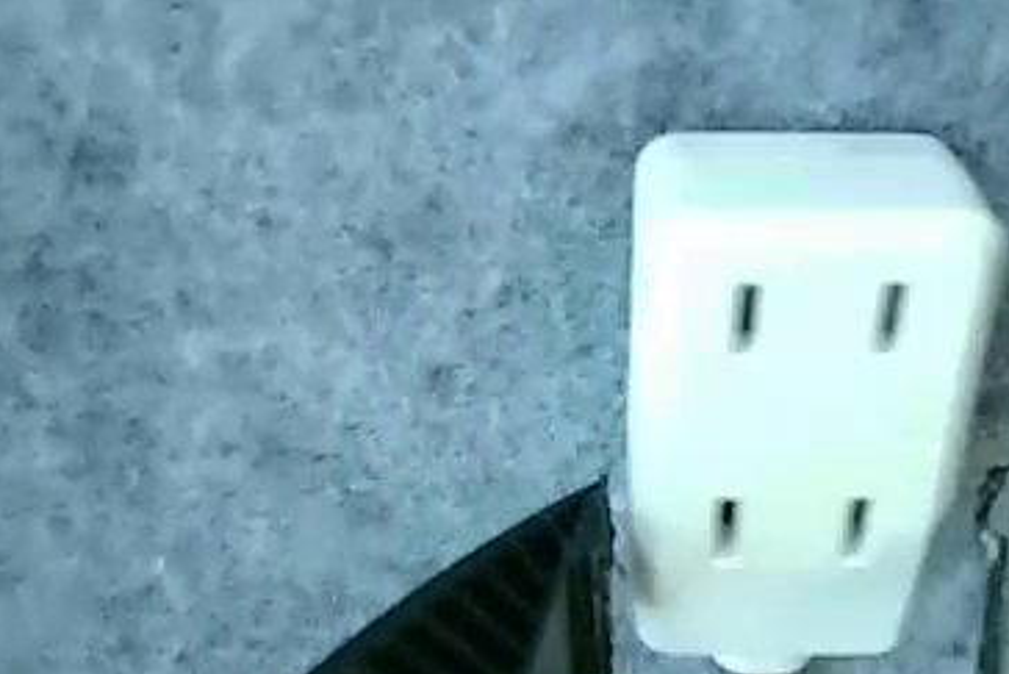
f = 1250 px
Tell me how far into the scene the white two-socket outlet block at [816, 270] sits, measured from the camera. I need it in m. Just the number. 0.10
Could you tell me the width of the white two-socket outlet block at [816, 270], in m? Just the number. 0.03
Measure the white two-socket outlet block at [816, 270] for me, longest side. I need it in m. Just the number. 0.05
